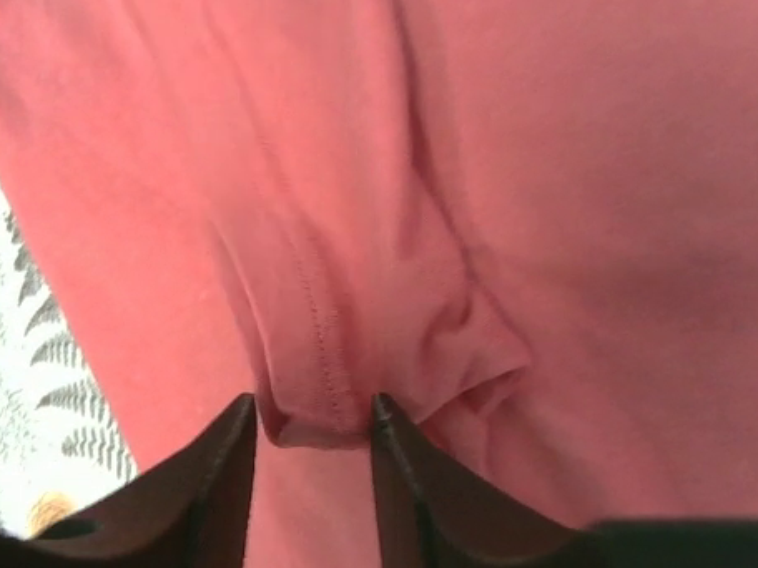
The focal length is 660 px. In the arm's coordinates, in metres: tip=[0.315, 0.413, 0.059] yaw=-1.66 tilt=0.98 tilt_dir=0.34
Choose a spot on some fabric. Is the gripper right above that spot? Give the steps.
Fabric: at (504, 173)
Spot straight below the gripper: (324, 404)
Gap right in the picture ≈ 0.033 m
Gap up in the picture ≈ 0.056 m
Picture right, in the arm's axes = (cos(yaw), sin(yaw)) = (cos(-1.66), sin(-1.66)) = (-0.089, -0.996)
Picture up, in the arm's axes = (-sin(yaw), cos(yaw)) = (0.996, -0.089)
Move = gap right × picture right + gap up × picture up = 0.033 × (-0.089, -0.996) + 0.056 × (0.996, -0.089) = (0.053, -0.038) m
New position = tip + move = (0.315, 0.413) + (0.053, -0.038) = (0.368, 0.375) m
Length of the move = √(0.053² + (-0.038)²) = 0.065 m
Lined up (within 0.02 m)? 0.065 ≥ 0.02, so no
